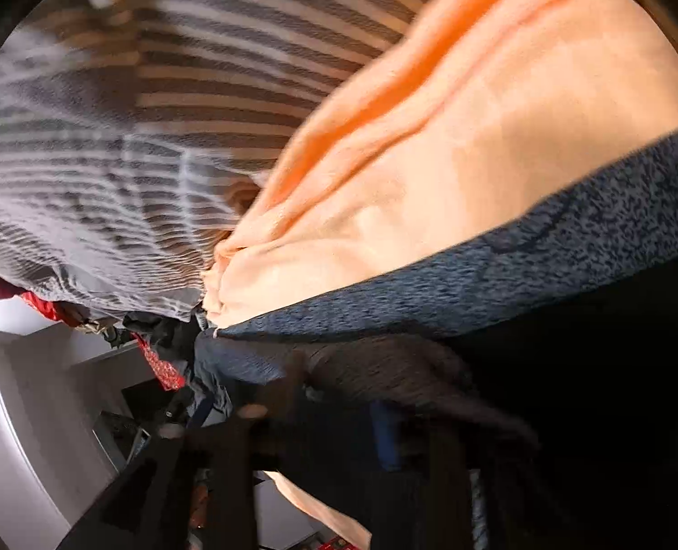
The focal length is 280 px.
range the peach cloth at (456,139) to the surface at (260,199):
0.12 m
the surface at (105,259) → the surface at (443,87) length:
0.32 m
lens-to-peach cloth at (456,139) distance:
0.09 m
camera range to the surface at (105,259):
0.22 m
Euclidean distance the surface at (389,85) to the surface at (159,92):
0.09 m
